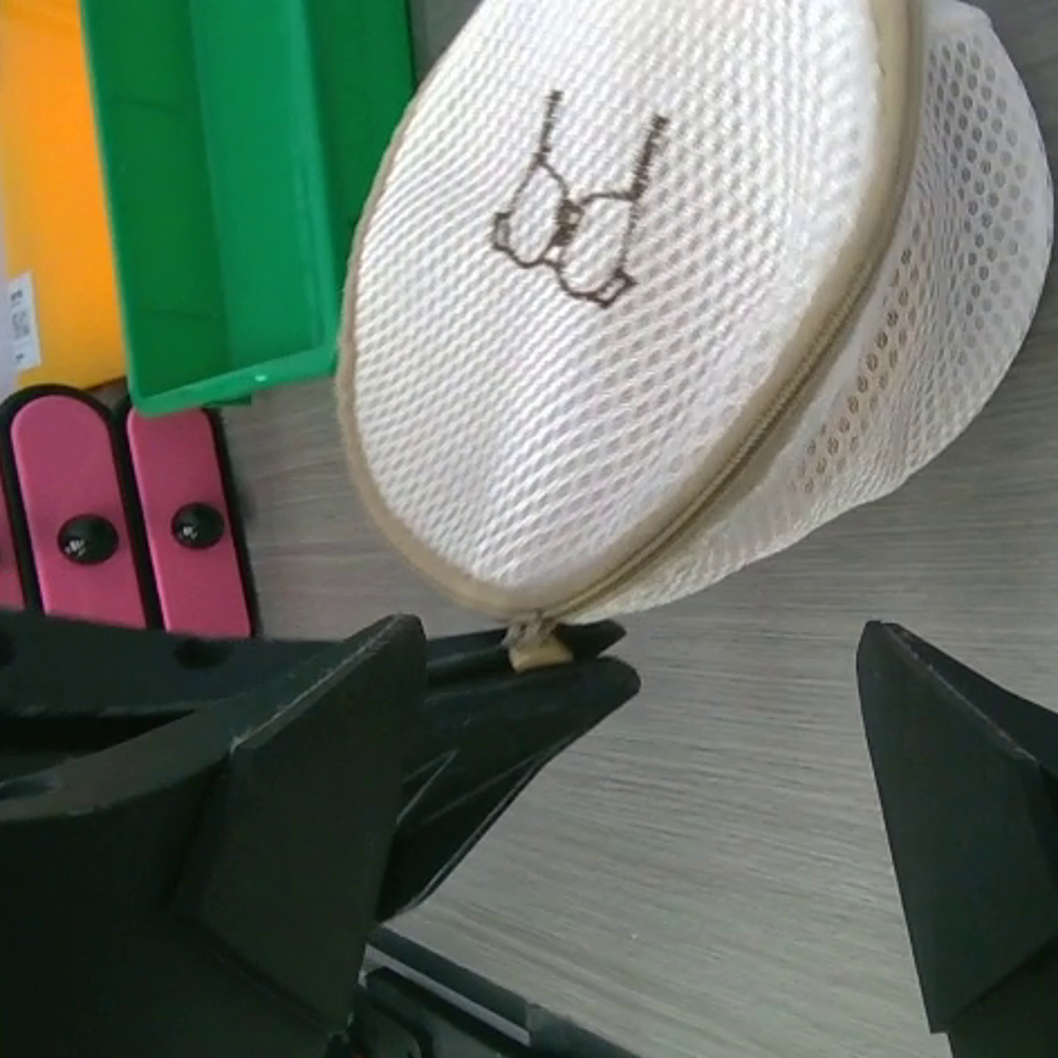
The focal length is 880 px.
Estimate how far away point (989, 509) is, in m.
0.253
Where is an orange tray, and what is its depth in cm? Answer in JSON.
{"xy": [45, 180], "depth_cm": 62.8}
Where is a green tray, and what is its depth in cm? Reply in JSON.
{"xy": [247, 180], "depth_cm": 51.1}
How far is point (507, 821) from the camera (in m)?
0.426
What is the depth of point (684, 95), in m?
0.161
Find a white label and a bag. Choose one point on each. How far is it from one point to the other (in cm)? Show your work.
White label: pixel (23, 326), depth ≈ 65.9 cm
Bag: pixel (673, 337), depth ≈ 15.9 cm
Gap in the image plane ≈ 49.8 cm
Depth gap = 65.9 - 15.9 = 50.0 cm
Straight-line distance = √(gap in the image plane² + depth gap²) = √(49.8² + 50.0²) = 70.6 cm
